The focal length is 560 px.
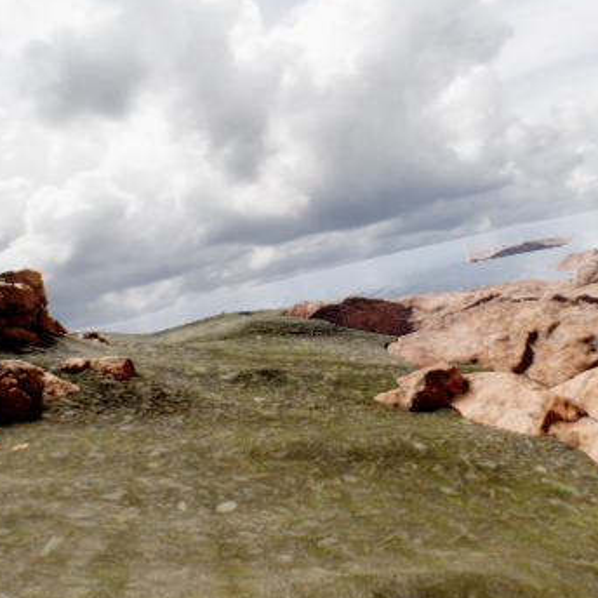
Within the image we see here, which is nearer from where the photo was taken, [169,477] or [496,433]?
[169,477]

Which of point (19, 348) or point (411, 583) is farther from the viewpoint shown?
point (19, 348)

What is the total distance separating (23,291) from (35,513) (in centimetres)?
3221

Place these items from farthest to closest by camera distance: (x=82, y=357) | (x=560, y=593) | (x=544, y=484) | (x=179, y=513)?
(x=82, y=357), (x=544, y=484), (x=179, y=513), (x=560, y=593)

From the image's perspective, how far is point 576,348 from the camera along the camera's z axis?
63471 mm

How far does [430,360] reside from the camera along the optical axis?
225ft

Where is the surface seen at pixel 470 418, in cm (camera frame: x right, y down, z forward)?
(1452, 975, 4836)

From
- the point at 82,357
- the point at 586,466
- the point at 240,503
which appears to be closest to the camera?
the point at 240,503

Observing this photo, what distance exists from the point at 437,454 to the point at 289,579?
22.2m

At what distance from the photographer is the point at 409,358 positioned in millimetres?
71800

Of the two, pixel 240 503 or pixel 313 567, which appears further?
pixel 240 503

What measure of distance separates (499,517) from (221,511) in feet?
42.1

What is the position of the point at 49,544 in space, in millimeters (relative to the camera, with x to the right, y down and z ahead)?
(-7110, 6896, 17075)

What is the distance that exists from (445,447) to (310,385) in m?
19.3

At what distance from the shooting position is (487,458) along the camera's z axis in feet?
116

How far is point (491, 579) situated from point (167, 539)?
987 cm

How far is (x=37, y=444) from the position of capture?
32.8m

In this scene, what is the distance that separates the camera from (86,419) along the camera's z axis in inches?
1439

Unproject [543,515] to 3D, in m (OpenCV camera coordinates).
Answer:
(11.59, 10.03, 27.63)

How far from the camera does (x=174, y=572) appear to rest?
1606cm

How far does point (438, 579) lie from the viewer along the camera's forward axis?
1604cm

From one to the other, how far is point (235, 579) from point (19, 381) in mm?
27062

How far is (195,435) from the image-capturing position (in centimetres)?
3600
